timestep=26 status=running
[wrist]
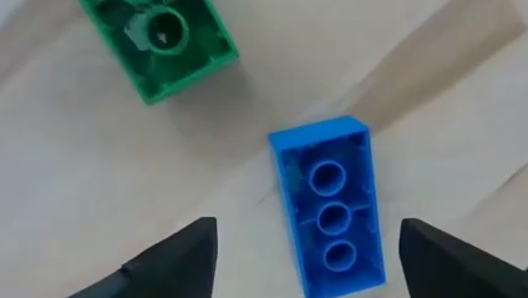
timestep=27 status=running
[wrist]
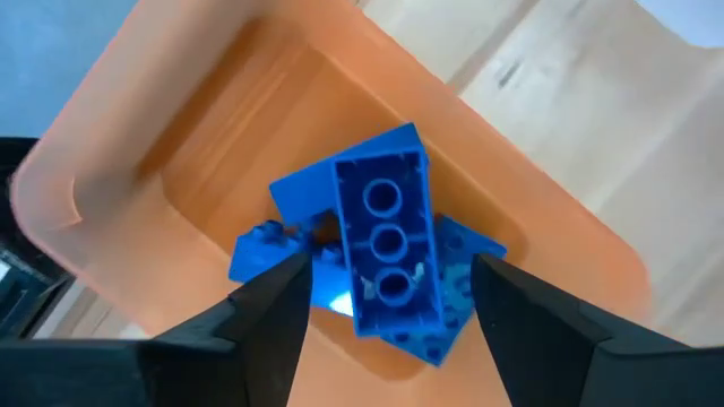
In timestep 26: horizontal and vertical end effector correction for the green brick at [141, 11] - 5.0 cm to the left; 5.8 cm up
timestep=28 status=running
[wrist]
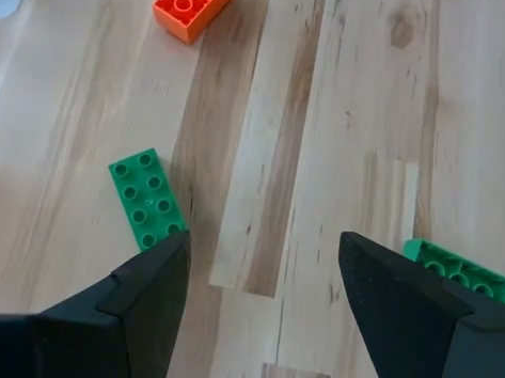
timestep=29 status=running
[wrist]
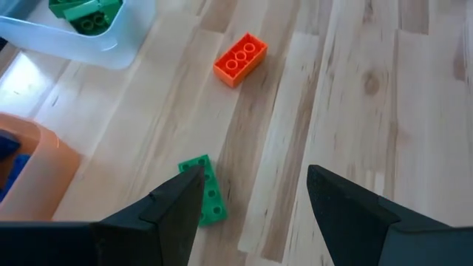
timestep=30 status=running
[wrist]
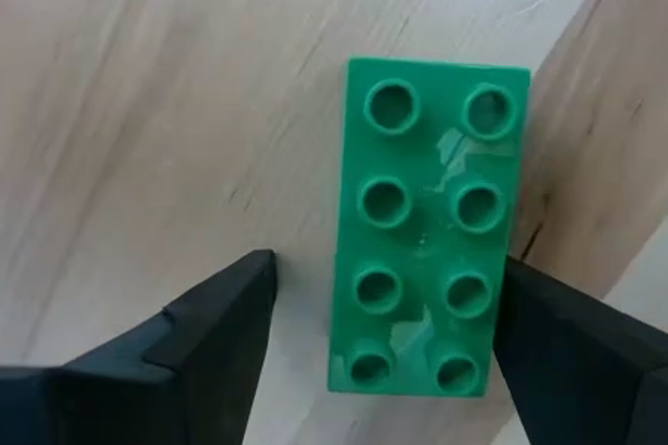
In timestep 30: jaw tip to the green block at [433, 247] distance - 2.9 cm
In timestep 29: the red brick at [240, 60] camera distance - 27.7 cm
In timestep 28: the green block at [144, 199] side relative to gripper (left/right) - Left
